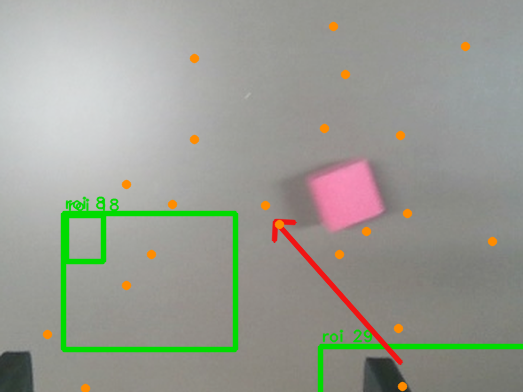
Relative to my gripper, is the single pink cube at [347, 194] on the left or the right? right
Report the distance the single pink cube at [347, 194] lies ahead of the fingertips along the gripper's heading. 42.8 cm
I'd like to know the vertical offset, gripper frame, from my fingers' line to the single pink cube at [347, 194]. 0.6 cm up
